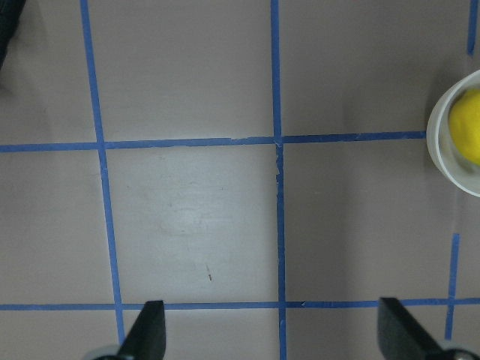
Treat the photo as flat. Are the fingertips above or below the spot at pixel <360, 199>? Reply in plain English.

In the photo, the fingertips are below the spot at pixel <360, 199>.

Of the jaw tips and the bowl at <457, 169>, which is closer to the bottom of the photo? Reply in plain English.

The jaw tips are nearer the bottom of the photo than the bowl at <457, 169>.

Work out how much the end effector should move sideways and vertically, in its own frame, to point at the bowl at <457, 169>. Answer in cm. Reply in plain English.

It's 27.0 centimeters to the right and 4.0 centimeters up.

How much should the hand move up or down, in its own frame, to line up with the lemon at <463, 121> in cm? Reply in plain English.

Offset is 9.9 centimeters up.

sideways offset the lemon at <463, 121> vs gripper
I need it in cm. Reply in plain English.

It's 24.6 centimeters to the right.

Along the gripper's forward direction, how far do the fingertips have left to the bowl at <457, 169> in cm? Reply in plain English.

I'd say 30.6 centimeters.

